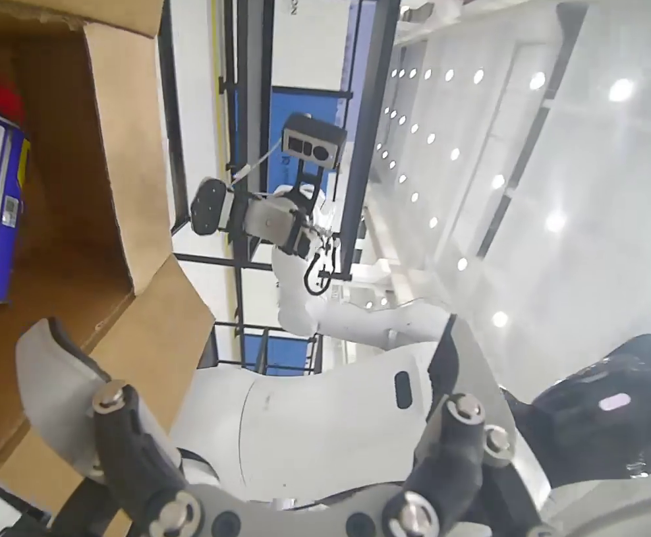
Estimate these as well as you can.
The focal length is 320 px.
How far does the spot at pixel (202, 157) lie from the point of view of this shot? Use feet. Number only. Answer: 8.6
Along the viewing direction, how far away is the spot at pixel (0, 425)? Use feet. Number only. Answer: 0.6
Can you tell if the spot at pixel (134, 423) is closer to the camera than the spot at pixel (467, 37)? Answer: Yes.
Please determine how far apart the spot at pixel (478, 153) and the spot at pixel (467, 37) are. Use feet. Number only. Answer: 7.1
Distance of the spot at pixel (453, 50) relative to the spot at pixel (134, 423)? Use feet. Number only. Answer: 25.9
